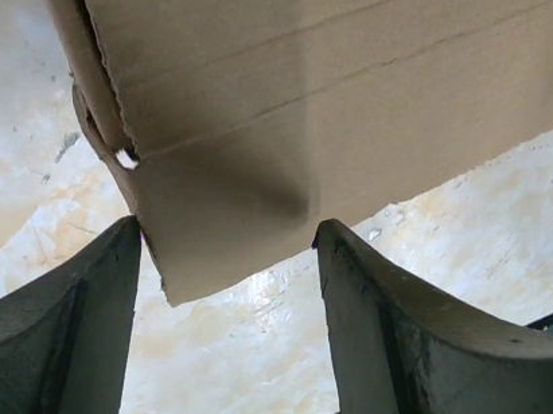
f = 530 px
<question>After a 2 in push forward along its pointing axis, is the end effector still shy of the box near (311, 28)? Return JSON.</question>
<answer>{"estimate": false}</answer>
<question>Is the box within 0.92 in of the gripper's line of approach? Return JSON.</question>
<answer>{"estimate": false}</answer>
